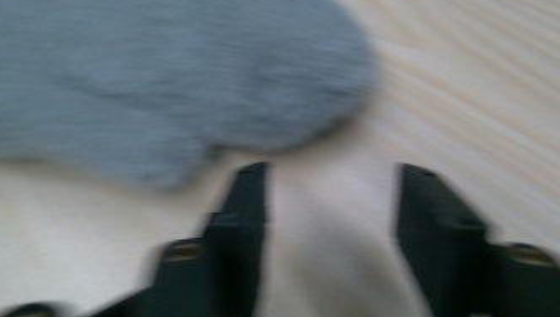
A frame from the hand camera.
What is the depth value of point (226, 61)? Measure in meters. 0.138 m
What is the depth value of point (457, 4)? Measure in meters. 0.174 m
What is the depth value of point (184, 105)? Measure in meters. 0.133 m
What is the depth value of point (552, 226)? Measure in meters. 0.119 m
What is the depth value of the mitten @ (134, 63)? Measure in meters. 0.139 m
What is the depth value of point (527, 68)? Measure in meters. 0.152 m
